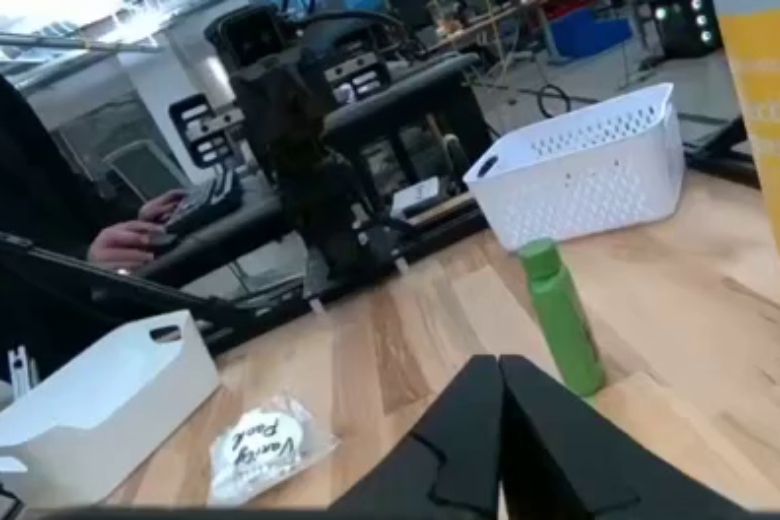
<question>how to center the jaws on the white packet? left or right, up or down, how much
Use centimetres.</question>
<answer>left: 12.7 / down: 21.7</answer>
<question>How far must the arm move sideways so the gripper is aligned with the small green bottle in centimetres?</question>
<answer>right: 5.6</answer>
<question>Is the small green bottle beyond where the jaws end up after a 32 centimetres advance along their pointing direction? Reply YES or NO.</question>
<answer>NO</answer>
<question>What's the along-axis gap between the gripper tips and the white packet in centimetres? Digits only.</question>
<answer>28.5</answer>
